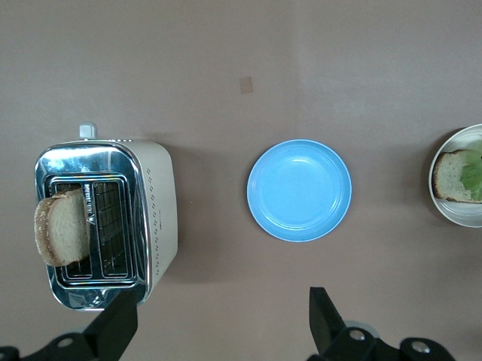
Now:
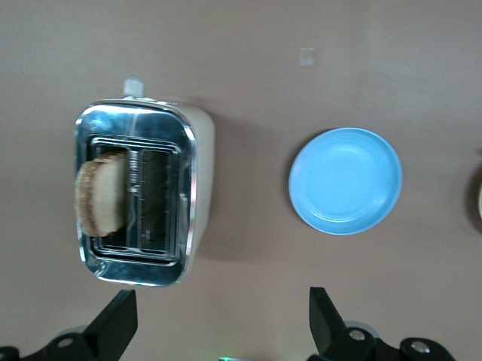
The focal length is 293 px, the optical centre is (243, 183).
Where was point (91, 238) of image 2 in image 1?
[57, 270]
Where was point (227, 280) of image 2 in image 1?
[206, 302]
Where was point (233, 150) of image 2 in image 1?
[192, 176]
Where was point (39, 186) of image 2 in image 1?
[20, 233]
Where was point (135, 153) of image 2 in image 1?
[88, 186]
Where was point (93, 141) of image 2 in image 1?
[51, 181]
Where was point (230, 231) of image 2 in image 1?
[202, 252]
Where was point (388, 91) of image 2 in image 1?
[324, 103]
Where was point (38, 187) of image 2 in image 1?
[19, 235]
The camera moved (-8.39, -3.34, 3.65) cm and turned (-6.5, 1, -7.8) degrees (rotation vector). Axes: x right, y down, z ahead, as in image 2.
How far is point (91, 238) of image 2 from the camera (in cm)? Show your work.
Same point in image 1: (57, 270)
Lens distortion: small
With the camera's turn undone = (57, 270) rotated by (6.5, -1, 7.8) degrees = (46, 210)
Disparity in x = 46 - 91 = -45 px
Pixels from centre = 46 - 243 = -197 px
Depth = (focal length × move right - pixels from centre × move ahead) / disparity = (293 × (-8.39) - (-197) × 3.65) / (-45) = (-2458.27 - (-719.05)) / (-45) = -1739.22 / (-45) = 38.6 cm
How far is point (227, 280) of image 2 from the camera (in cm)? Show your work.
Same point in image 1: (206, 302)
Lens distortion: small
With the camera's turn undone = (206, 302) rotated by (6.5, -1, 7.8) degrees = (189, 259)
Disparity in x = 189 - 227 = -38 px
Pixels from centre = 189 - 243 = -54 px
Depth = (focal length × move right - pixels from centre × move ahead) / disparity = (293 × (-8.39) - (-54) × 3.65) / (-38) = (-2458.27 - (-197.1)) / (-38) = -2261.17 / (-38) = 59.5 cm
